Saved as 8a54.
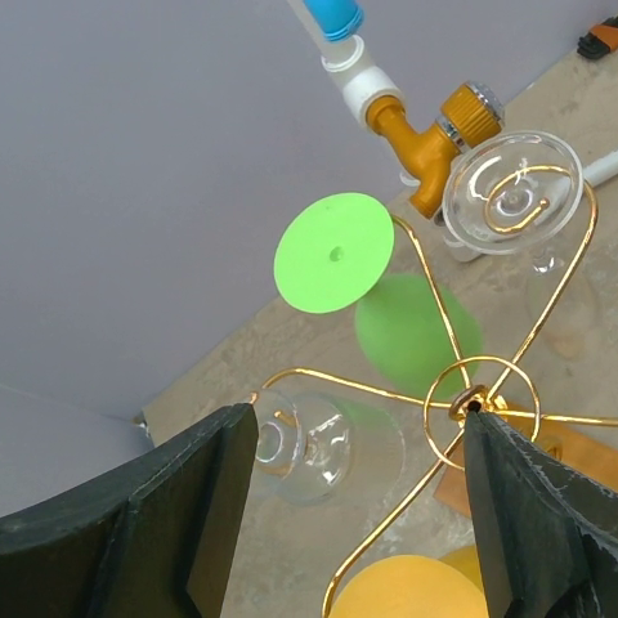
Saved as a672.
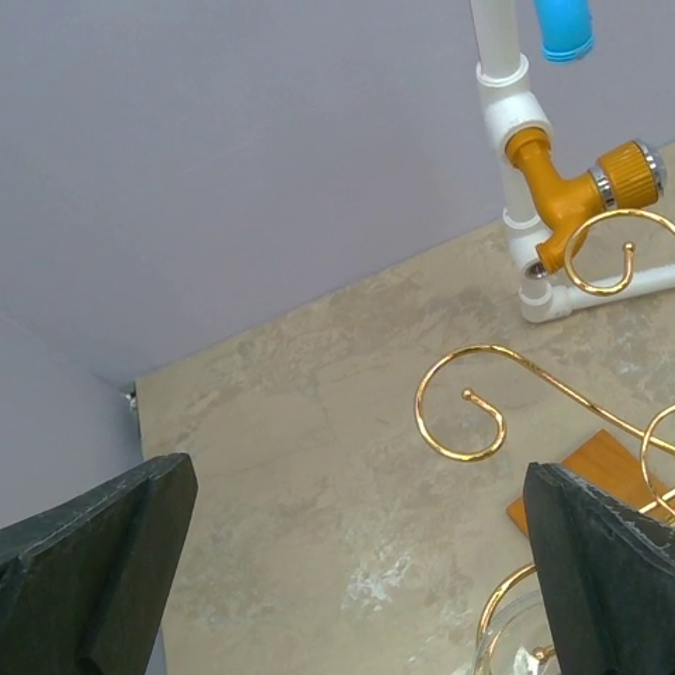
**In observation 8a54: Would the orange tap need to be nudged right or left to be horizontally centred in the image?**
Left

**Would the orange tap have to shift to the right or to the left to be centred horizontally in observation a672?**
Left

